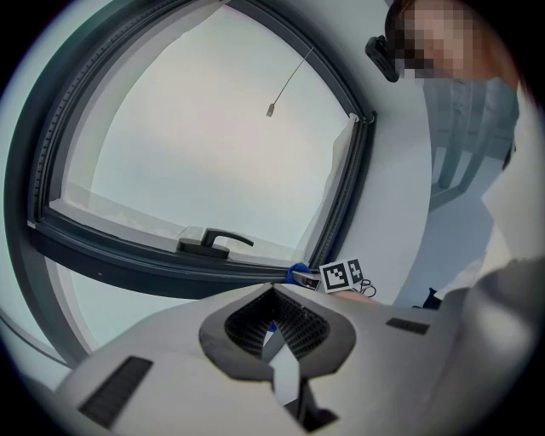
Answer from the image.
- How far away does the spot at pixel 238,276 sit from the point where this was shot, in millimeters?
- 283 millimetres
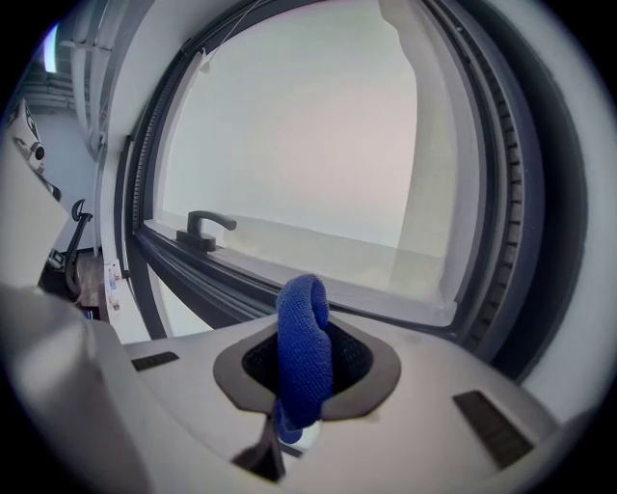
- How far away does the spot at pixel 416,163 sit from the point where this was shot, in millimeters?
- 118 millimetres
